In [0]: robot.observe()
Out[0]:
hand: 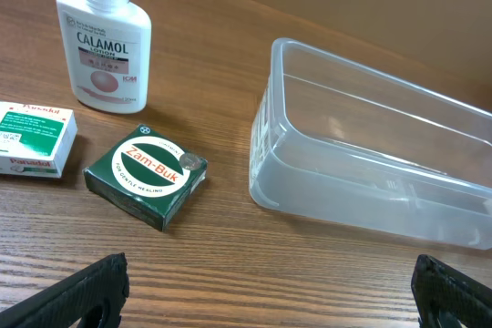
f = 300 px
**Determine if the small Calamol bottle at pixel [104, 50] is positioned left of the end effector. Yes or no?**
yes

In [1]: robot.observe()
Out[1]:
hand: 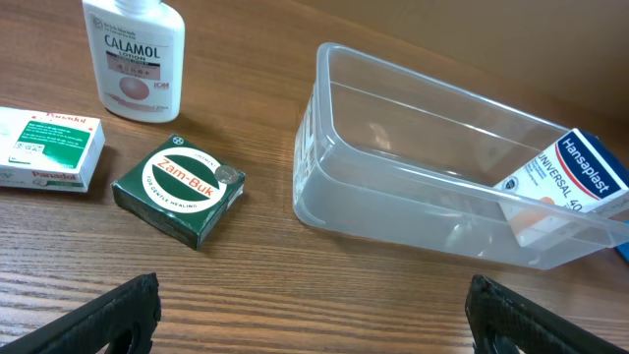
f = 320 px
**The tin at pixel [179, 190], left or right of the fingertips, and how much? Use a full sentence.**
Compared with the fingertips, the tin at pixel [179, 190] sits off to the side by 9 cm left.

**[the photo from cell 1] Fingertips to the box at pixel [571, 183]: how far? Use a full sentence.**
The distance from the fingertips to the box at pixel [571, 183] is 34 cm.

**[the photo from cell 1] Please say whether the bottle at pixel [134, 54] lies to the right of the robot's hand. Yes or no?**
no

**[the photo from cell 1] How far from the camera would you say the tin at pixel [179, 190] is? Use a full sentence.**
The tin at pixel [179, 190] has a depth from the camera of 22 cm.

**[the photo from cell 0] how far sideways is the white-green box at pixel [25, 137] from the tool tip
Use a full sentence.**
The lateral move that lines the hand up with the white-green box at pixel [25, 137] is 17 cm left.

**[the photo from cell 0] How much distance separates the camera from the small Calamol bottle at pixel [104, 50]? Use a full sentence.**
The small Calamol bottle at pixel [104, 50] appears at a camera distance of 22 cm.

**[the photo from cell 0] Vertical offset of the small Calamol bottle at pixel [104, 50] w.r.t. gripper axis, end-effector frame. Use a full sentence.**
To bring the jaws onto the small Calamol bottle at pixel [104, 50] vertically in the wrist view, the gripper should travel 5 cm up.

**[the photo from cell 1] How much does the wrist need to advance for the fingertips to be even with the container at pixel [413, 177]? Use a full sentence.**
The approach depth from the fingertips to the container at pixel [413, 177] is about 11 cm.

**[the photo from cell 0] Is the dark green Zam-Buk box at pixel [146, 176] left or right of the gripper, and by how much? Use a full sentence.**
To be in line with the dark green Zam-Buk box at pixel [146, 176], the fingertips should slide 9 cm left.

